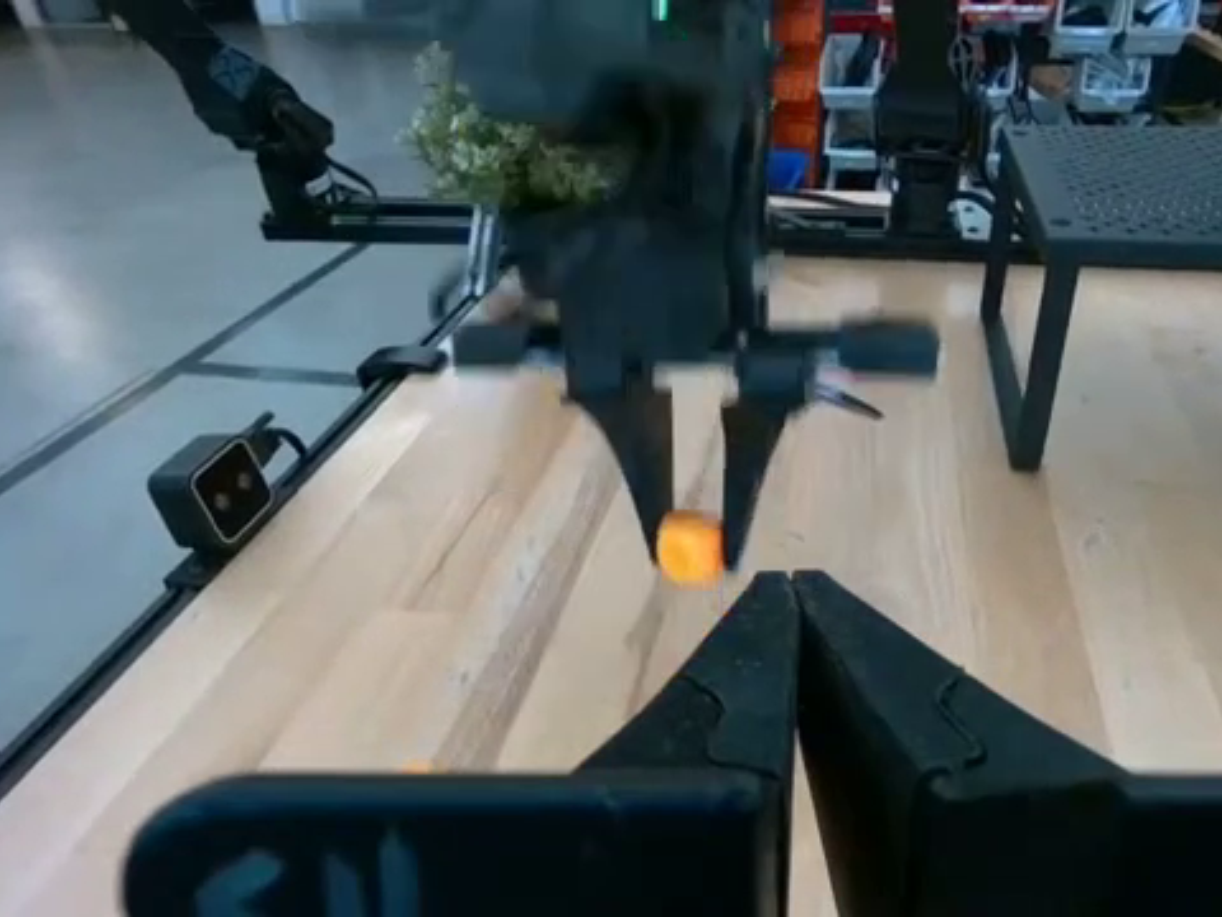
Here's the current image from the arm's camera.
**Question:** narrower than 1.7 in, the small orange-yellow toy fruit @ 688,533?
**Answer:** Yes

